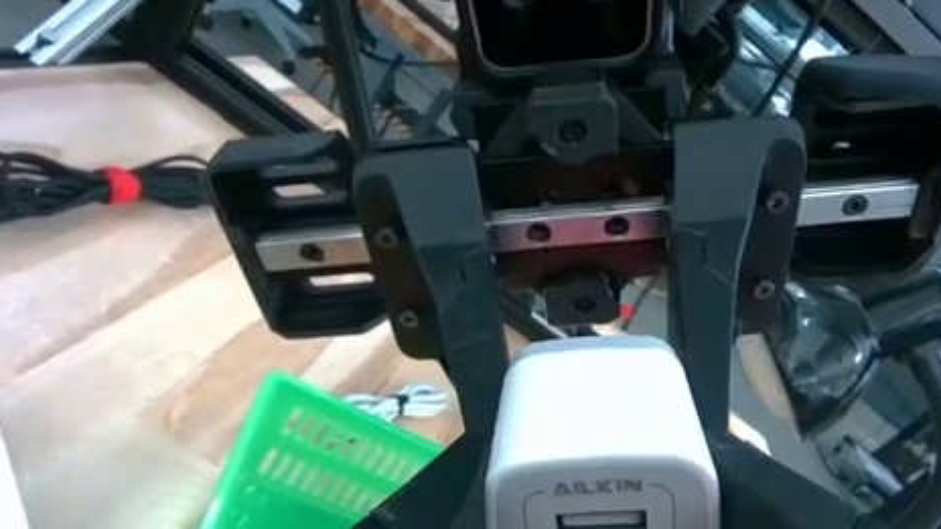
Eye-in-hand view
Where is the white USB charger block at (599, 481) relative to the green bin at (319, 463) in the image, left or right?

right

Suppose the green bin at (319, 463) doesn't move. Would the white USB charger block at (599, 481) have to travel farther from the camera or closer to the camera to reach it?

farther

